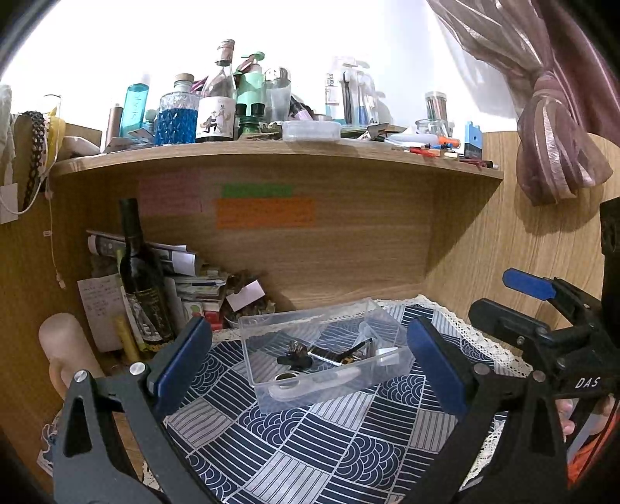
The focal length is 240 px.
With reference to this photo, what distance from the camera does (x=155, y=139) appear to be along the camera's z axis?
9.41 inches

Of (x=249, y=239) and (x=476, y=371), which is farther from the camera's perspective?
(x=249, y=239)

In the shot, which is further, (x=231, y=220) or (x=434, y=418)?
(x=231, y=220)

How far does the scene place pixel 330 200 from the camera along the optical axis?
49.2 centimetres

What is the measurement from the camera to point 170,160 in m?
0.250

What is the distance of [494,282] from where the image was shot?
0.362m

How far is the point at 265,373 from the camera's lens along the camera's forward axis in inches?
13.63

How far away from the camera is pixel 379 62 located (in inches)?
16.90

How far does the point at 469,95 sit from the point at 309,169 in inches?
17.66

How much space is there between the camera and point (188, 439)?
0.651 feet

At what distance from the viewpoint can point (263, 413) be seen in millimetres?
265

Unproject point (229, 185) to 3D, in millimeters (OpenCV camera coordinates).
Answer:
(-158, -130, 438)

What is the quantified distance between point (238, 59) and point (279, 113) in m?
0.171

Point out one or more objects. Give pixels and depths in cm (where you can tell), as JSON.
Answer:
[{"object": "pale cylinder", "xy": [62, 349]}, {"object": "crowded shelf", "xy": [271, 151], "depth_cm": 24.5}, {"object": "blue patterned cloth", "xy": [295, 438], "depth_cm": 23.2}, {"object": "black clip", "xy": [295, 359], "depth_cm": 36.0}, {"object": "clear plastic box", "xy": [267, 372]}, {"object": "dark wine bottle", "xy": [140, 279], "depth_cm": 27.5}]

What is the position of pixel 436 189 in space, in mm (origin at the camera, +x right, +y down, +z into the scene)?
(320, -156, 527)

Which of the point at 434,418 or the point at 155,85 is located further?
the point at 155,85

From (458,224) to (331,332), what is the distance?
0.369 meters

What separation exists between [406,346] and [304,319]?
0.670ft
